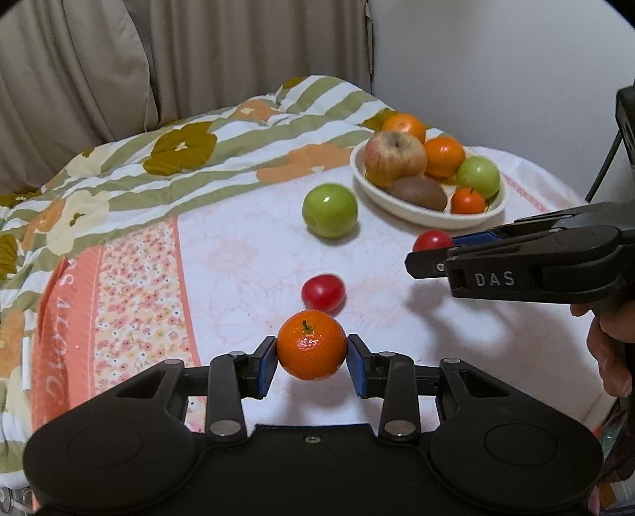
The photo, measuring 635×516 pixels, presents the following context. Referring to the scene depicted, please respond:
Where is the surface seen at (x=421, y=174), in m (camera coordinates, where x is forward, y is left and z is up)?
(0.301, -0.121, 0.112)

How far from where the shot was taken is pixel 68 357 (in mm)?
208

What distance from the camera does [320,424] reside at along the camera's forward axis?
0.18 metres

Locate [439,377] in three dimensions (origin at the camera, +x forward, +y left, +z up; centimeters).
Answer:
(9.3, -4.5, -3.6)

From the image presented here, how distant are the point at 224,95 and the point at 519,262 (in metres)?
1.38

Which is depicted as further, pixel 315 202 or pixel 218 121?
pixel 218 121

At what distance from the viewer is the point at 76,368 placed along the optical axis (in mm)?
202

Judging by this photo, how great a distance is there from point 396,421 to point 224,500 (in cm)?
4.4

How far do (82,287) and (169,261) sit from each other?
11.9 cm

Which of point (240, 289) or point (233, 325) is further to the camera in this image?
point (240, 289)

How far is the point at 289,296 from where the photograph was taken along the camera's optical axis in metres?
0.25

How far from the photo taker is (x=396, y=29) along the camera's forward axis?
91.4cm

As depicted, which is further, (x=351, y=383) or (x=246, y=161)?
(x=246, y=161)

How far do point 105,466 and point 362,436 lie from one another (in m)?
0.06

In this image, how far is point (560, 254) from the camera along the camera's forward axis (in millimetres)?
74

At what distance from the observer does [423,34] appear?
0.81 m

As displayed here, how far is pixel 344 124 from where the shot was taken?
2.613ft

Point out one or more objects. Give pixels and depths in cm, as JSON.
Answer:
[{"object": "small orange mandarin", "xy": [312, 344], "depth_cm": 13.2}]
